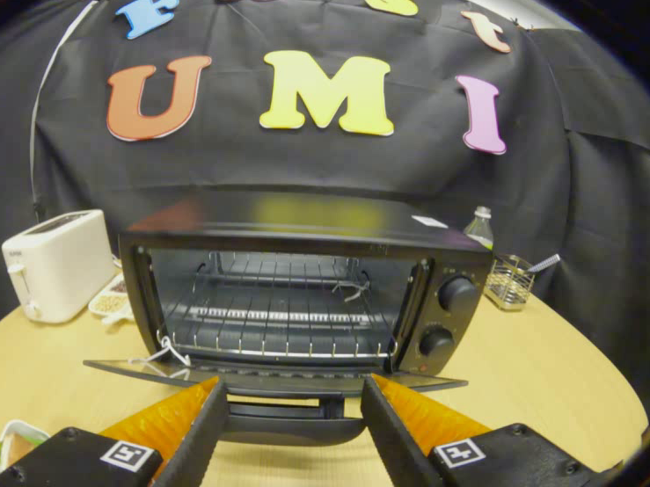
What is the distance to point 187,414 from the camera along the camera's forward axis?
0.088 m

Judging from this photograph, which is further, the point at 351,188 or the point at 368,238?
the point at 351,188

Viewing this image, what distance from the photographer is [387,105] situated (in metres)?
0.688

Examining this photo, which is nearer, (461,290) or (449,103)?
(461,290)

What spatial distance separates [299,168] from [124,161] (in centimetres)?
46.5

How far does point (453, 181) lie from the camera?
73.6cm

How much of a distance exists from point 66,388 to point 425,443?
357 mm

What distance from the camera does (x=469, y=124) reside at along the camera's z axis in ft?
2.313

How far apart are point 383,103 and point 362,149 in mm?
178

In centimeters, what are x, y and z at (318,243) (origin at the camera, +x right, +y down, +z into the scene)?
(-0.4, -0.1, 21.0)

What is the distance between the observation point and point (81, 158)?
55.7 centimetres

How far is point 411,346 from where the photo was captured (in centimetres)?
24.6

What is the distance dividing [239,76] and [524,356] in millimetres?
922

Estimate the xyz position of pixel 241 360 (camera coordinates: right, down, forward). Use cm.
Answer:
(-8.0, 13.0, 24.9)

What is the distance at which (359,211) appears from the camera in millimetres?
317

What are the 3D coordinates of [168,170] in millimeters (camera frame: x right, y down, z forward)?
(-383, -223, 629)

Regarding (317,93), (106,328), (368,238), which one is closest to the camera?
(368,238)

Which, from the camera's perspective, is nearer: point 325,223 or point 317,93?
point 325,223

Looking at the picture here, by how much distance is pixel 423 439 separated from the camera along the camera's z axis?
74mm

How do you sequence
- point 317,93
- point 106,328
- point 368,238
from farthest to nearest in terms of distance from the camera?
point 317,93
point 106,328
point 368,238

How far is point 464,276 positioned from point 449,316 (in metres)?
0.045

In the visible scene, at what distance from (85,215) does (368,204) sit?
0.461 m

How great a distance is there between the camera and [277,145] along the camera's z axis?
2.185ft
